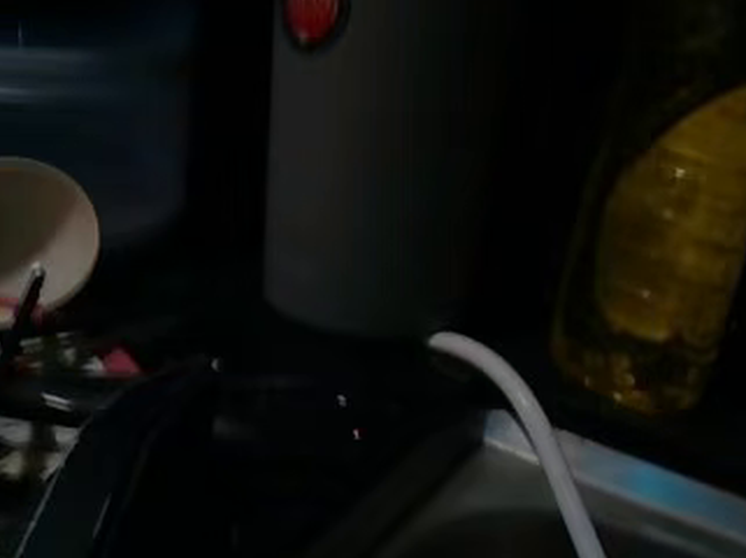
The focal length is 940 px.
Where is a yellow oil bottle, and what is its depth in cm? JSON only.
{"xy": [670, 212], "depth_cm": 44.7}
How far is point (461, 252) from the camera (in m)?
0.470
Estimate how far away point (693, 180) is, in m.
0.439
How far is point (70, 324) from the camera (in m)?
0.390
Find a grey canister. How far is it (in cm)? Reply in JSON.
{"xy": [382, 54], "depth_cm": 42.1}
